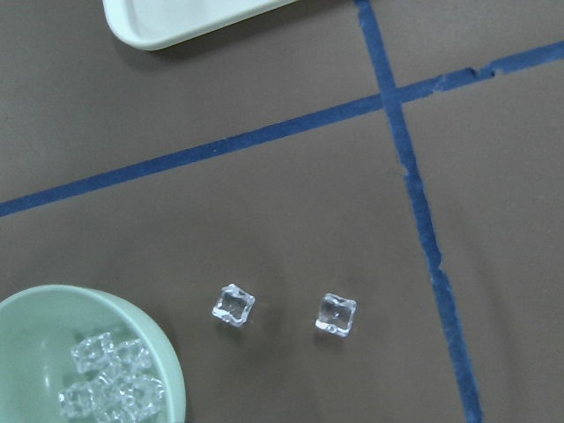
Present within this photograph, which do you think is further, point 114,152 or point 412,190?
point 114,152

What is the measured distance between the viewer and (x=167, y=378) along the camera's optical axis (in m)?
0.204

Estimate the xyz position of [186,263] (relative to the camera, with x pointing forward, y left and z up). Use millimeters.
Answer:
(264, 63, -35)

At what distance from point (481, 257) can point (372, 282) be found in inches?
2.43

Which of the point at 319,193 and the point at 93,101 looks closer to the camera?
the point at 319,193

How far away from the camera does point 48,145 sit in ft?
0.957

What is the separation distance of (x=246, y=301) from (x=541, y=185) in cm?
18.1

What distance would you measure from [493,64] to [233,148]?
0.162m

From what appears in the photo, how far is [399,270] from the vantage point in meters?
0.236

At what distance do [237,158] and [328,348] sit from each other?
130 millimetres

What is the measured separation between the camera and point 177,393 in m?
0.212

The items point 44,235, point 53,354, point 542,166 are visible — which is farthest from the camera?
point 44,235

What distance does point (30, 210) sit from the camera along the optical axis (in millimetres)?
291

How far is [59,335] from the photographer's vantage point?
26.4cm

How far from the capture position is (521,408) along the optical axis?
0.218 meters

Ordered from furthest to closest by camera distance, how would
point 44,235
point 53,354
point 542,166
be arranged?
point 44,235 > point 53,354 > point 542,166

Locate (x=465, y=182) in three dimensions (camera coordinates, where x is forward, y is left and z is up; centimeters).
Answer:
(23.2, -10.4, 1.6)

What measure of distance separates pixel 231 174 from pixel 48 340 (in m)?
0.160

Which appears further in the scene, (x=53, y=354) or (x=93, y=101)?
(x=93, y=101)

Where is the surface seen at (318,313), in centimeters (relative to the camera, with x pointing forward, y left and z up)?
(24.4, -2.1, -6.2)

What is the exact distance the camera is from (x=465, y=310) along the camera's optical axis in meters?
0.228

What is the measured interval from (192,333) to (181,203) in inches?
3.31

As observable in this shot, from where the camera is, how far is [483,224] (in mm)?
229
